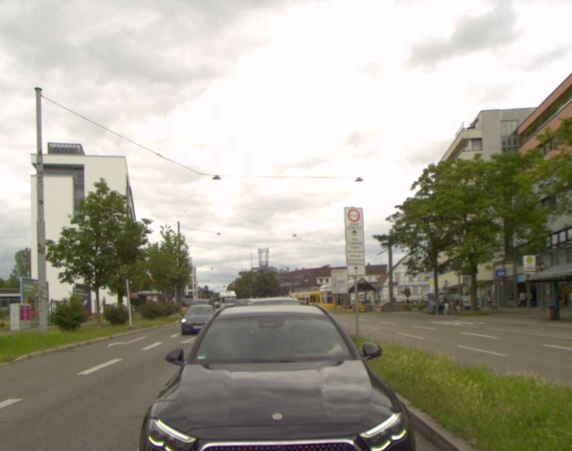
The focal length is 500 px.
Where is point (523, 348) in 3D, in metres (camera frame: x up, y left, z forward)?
(-4.18, -7.96, 16.60)

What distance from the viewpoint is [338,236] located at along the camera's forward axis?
14.7 m

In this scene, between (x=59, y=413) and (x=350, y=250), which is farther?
(x=350, y=250)

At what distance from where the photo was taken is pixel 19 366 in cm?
1358

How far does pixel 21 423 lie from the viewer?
22.0 ft

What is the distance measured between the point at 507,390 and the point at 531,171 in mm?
31839

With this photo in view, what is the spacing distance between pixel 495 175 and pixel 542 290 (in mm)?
19536

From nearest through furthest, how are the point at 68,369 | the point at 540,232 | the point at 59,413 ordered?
the point at 59,413
the point at 68,369
the point at 540,232

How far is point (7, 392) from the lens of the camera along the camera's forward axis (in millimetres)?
9338

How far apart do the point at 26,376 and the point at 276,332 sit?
9.60 m

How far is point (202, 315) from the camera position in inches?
967

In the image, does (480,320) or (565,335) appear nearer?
(565,335)

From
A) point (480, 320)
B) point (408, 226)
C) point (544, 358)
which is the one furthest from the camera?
point (408, 226)

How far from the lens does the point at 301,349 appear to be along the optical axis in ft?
16.8

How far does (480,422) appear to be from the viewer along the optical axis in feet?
14.9

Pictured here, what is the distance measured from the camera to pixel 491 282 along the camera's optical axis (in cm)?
6081

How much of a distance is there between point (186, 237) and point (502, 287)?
37463mm

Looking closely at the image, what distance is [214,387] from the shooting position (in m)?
3.86

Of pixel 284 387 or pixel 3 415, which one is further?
pixel 3 415

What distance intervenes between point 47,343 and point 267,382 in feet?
52.1

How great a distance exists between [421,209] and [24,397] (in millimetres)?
37670

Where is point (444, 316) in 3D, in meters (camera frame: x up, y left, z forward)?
(-7.31, -12.51, 39.12)

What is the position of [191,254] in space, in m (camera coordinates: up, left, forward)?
(-3.44, 10.59, 55.27)
